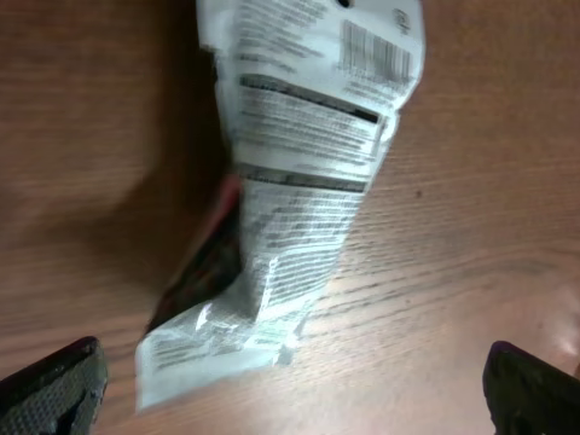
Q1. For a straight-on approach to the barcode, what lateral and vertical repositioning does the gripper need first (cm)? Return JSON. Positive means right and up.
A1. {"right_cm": 2.2, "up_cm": 6.6}

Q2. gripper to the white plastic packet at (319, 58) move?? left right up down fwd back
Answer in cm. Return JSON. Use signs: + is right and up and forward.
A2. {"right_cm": 0.7, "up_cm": 6.6, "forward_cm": 3.7}

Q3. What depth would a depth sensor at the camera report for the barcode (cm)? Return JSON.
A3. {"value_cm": 10.9}

